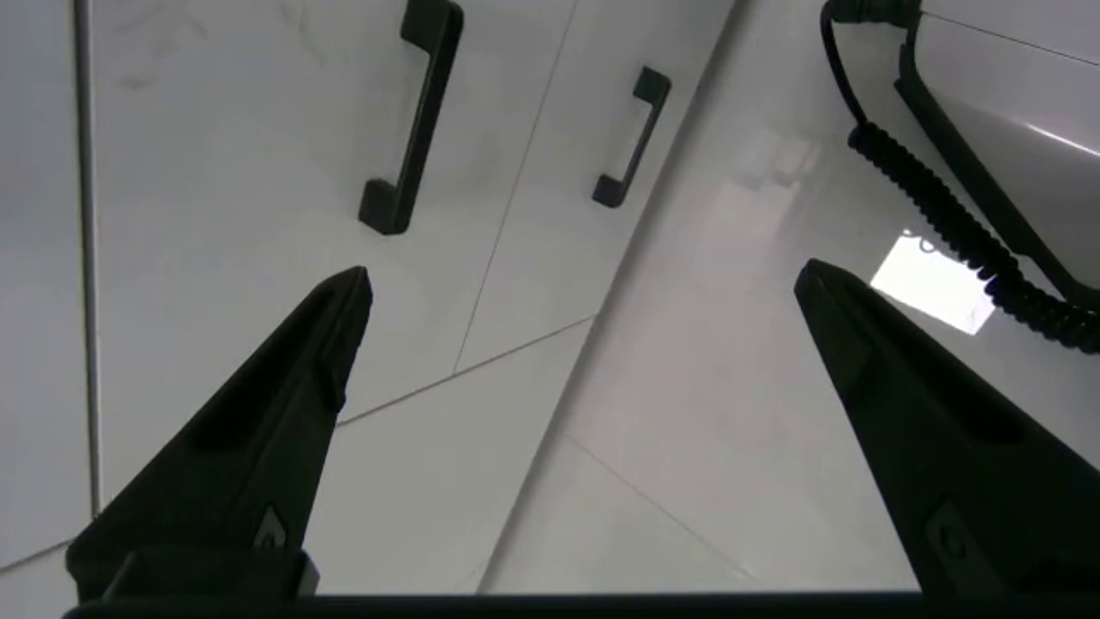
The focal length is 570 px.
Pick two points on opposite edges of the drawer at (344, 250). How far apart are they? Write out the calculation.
Real size ≈ 18.7 cm
Endpoints: (95, 250), (490, 250)
Size in the image = 490 - 95 = 395 px
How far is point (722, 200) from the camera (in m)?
0.582
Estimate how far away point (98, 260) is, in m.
0.187
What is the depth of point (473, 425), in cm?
42.6
